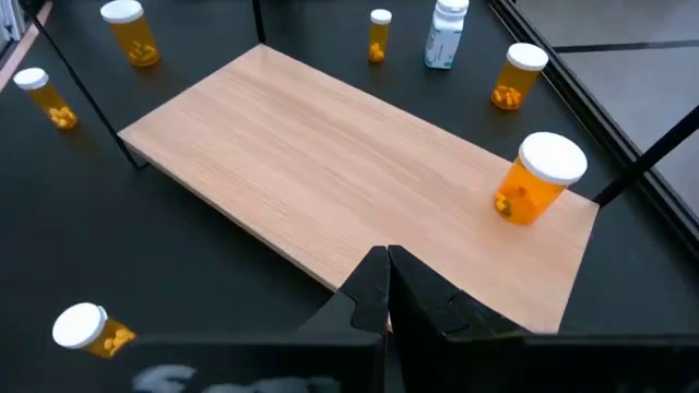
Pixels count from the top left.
<question>The gripper needs to line up with the newly placed bottle at (435, 59); what side-to-side move does that take?</question>
<answer>Right 10.1 cm.</answer>
<question>how far ahead of the gripper tips is the white cap at (552, 157) along its axis</question>
<answer>Around 14.7 cm.</answer>
<question>Looking at the image, does the white cap at (552, 157) sit to the right of the end effector?</question>
<answer>Yes.</answer>
<question>Determine how far the end effector tips are from the small amber bottle at (30, 78).</question>
<answer>Around 43.1 cm.</answer>
